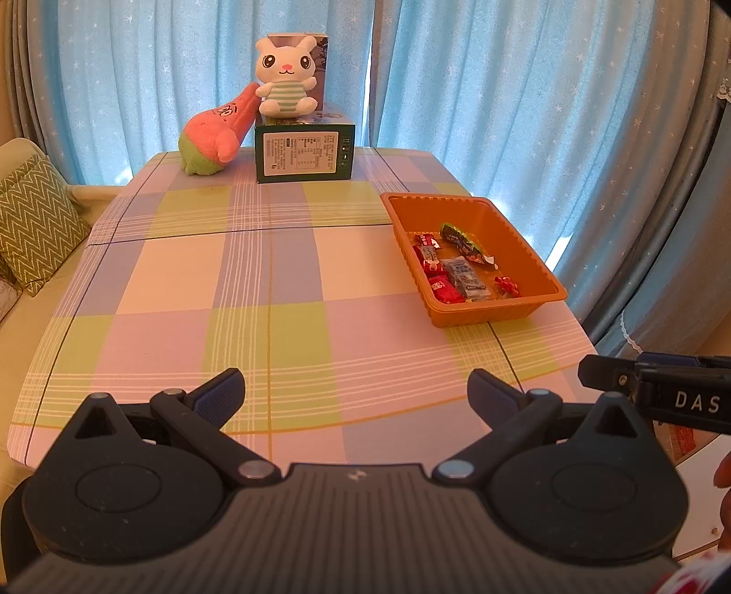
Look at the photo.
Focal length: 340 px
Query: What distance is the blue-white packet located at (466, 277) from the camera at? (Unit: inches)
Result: 19.0 inches
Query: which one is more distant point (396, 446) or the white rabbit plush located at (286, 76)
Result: the white rabbit plush located at (286, 76)
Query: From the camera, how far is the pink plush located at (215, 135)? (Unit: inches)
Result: 25.1 inches
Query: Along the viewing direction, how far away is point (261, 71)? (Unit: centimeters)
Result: 57.2 centimeters
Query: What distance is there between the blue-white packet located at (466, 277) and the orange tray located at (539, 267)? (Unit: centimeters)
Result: 11.6 centimeters
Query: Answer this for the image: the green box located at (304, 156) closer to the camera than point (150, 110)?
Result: yes
